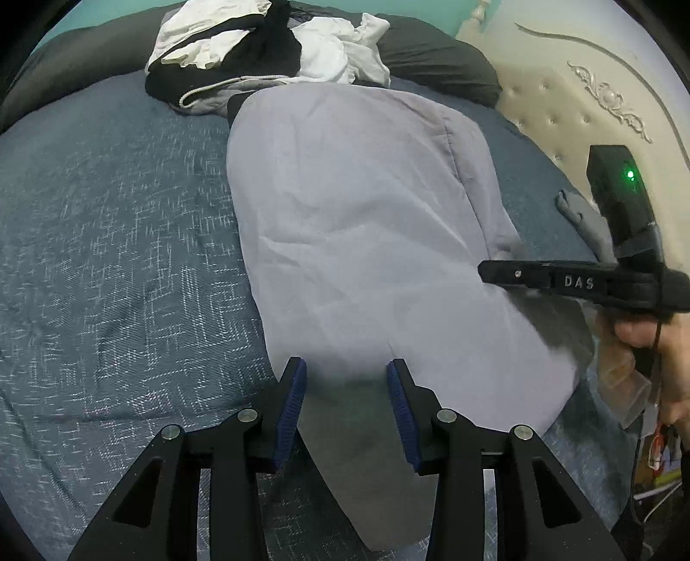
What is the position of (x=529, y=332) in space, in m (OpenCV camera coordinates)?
(0.134, 0.028, 0.162)

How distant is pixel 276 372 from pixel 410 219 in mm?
124

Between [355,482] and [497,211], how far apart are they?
23.1cm

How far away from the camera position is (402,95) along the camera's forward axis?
0.18 metres

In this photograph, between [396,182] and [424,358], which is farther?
[396,182]

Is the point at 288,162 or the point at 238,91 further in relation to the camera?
the point at 238,91

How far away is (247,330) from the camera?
14.2 cm

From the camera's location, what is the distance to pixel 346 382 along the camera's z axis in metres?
0.12

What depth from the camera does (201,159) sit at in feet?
0.65

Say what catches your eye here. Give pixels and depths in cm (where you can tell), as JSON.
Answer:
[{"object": "blue bed", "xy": [108, 258]}, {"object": "light purple garment", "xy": [367, 225], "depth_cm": 15.6}]

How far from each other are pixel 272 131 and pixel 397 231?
0.12 m

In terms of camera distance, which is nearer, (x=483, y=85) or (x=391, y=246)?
(x=391, y=246)

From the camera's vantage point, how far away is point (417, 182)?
0.592ft

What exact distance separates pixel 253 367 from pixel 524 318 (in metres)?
0.19

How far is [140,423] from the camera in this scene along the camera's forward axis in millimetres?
98

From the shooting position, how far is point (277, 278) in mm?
139

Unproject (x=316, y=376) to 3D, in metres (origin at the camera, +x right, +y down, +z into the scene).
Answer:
(-0.015, 0.040, 0.124)

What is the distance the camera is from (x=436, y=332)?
0.472ft
